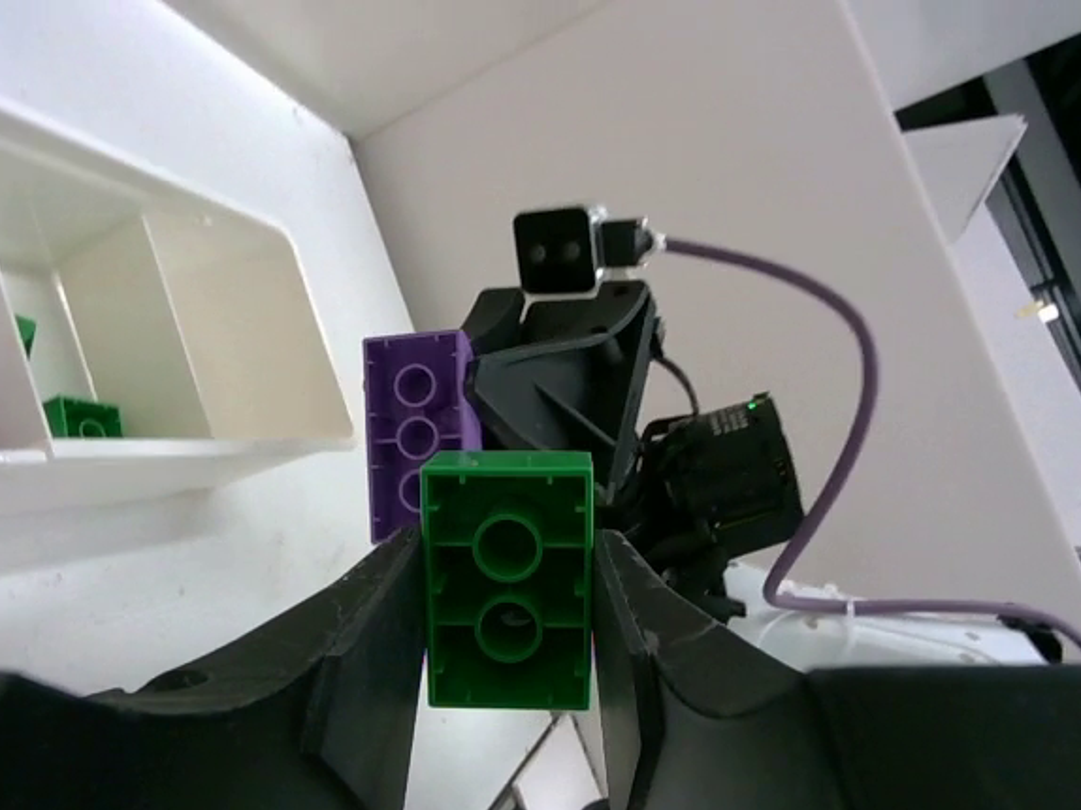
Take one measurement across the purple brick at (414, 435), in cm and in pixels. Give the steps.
Physical span ≈ 3.4 cm
Edge pixels: (368, 438), (479, 433)
Apparent span = √((479 - 368)² + (438 - 433)²) = 111 px
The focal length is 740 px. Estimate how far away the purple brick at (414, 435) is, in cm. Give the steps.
Depth = focal length · physical span / apparent span = 740 · 3.4 / 111 = 22.7 cm
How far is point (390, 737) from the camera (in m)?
0.106
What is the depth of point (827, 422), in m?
0.759
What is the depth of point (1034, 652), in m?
0.389
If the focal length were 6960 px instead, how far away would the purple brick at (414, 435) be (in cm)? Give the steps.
Depth = focal length · physical span / apparent span = 6960 · 3.4 / 111 = 213.2 cm
